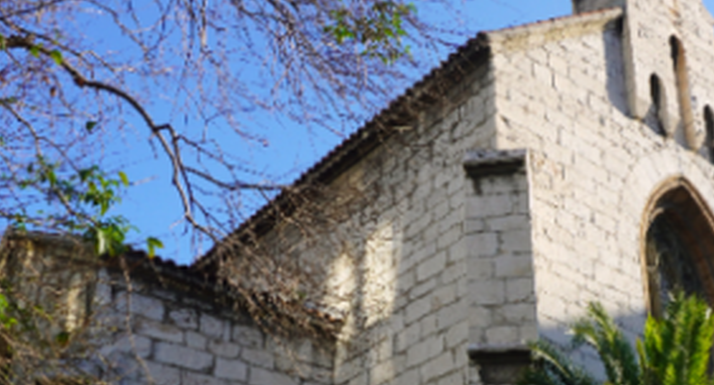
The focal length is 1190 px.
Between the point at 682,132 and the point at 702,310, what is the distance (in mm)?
5097

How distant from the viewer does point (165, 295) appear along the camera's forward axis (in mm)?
12767

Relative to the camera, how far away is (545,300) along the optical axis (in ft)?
38.8

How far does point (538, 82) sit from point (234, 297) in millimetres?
4167

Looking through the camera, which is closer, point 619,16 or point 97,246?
point 97,246

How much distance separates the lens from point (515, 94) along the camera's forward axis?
514 inches

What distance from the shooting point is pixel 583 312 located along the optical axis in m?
12.2

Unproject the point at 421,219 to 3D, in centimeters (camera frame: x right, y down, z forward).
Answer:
(72, 30, 1314)

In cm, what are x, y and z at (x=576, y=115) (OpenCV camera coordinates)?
(254, -90, 1360)

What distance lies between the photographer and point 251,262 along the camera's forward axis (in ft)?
26.0

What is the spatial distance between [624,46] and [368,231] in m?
4.06

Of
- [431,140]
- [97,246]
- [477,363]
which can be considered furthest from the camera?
[431,140]

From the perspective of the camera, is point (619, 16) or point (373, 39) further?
point (619, 16)

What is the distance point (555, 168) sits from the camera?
42.3 ft

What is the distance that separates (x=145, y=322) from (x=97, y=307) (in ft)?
2.23

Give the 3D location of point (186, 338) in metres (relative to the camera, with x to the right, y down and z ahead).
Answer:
(-1.80, 1.55, 12.74)

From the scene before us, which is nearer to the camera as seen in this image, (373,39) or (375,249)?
(373,39)

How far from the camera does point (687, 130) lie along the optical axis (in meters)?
15.0

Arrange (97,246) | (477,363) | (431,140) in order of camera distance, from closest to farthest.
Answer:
(97,246)
(477,363)
(431,140)

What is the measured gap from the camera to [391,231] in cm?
1359

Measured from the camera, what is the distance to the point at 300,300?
8.99m

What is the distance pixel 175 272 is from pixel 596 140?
4.99m

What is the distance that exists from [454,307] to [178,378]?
2.97m
